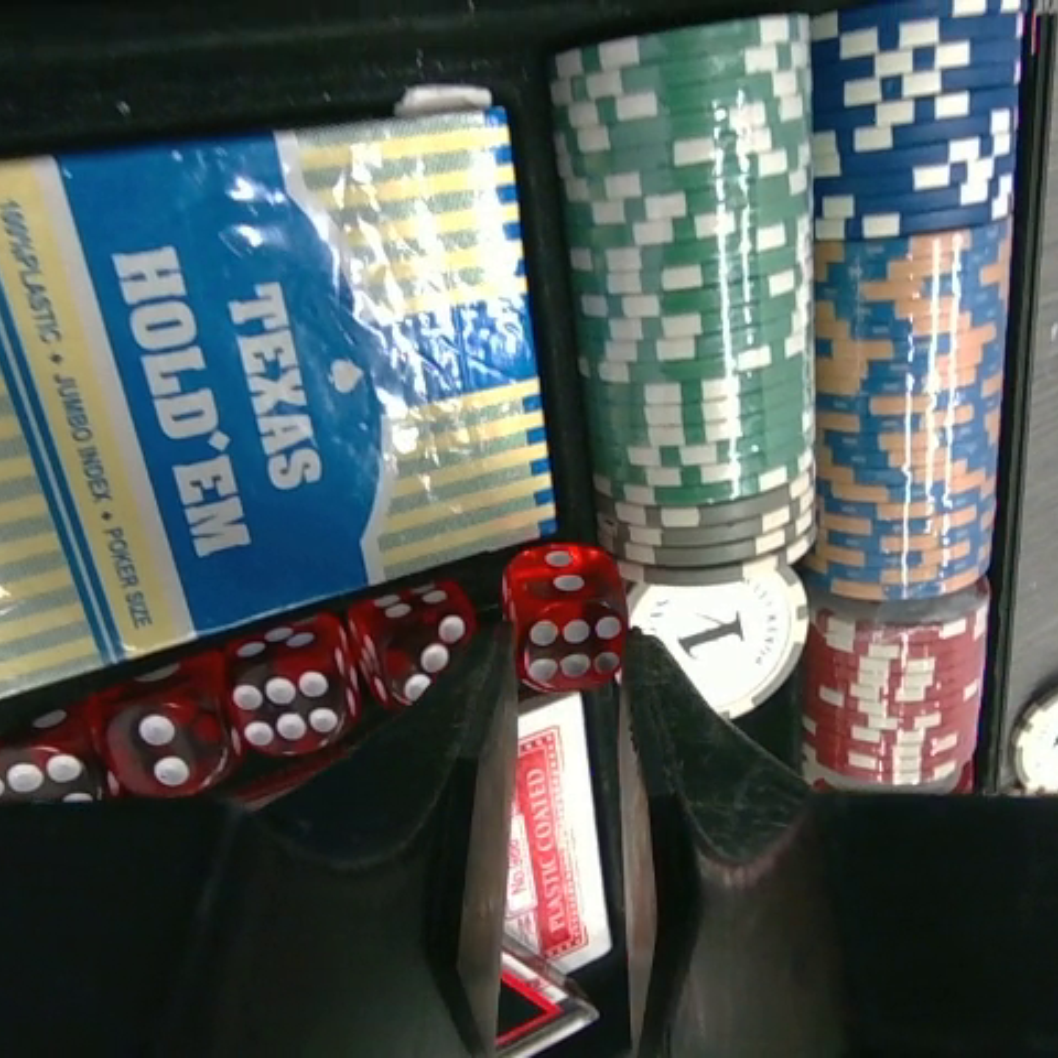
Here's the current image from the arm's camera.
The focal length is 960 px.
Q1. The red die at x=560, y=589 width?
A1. 18 millimeters

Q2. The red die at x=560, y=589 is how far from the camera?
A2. 147 millimeters

